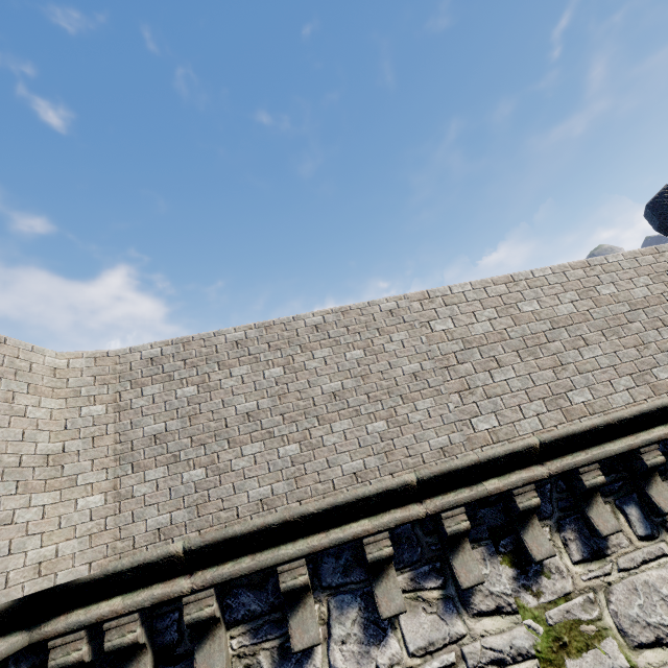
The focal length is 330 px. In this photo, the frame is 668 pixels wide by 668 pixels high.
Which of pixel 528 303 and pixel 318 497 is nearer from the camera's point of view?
pixel 318 497

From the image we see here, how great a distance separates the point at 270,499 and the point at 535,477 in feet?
11.0

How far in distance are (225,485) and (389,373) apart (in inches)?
98.0

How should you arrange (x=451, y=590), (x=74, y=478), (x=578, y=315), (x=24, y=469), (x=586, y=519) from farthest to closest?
(x=578, y=315), (x=586, y=519), (x=451, y=590), (x=74, y=478), (x=24, y=469)

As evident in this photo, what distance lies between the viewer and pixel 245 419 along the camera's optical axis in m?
4.22

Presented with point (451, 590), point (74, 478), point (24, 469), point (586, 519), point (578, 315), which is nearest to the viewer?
point (24, 469)

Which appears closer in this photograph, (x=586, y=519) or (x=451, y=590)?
(x=451, y=590)

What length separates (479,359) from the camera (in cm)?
484

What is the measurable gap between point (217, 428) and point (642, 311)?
22.2 ft

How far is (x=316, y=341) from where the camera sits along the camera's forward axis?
475 centimetres

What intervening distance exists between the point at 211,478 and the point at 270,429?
0.86 meters

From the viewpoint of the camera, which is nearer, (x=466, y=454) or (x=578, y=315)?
(x=466, y=454)

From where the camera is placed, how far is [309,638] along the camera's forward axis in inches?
142

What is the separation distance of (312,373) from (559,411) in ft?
11.3

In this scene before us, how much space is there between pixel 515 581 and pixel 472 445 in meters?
1.71

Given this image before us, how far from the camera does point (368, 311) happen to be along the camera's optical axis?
5.03 meters

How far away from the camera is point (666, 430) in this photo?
15.4 ft

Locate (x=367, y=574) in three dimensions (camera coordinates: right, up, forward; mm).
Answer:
(405, -2871, 3986)

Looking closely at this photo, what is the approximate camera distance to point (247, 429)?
13.7ft

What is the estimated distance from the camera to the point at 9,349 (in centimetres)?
363

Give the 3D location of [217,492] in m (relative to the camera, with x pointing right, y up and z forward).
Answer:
(-1.34, -1.82, 3.85)

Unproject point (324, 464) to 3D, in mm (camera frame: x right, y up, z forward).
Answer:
(-121, -1595, 4066)

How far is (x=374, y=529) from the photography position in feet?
12.8
